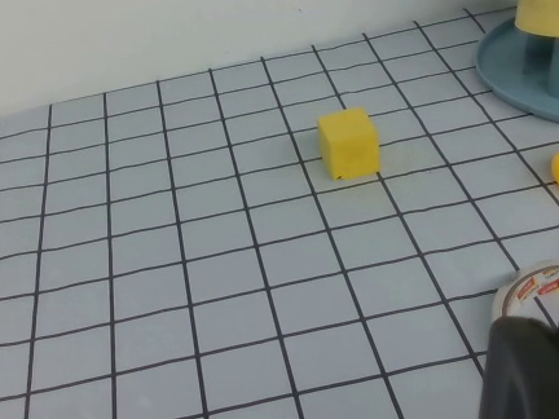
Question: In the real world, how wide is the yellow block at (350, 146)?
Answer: 4.1 cm

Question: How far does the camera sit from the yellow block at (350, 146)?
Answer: 53.4 cm

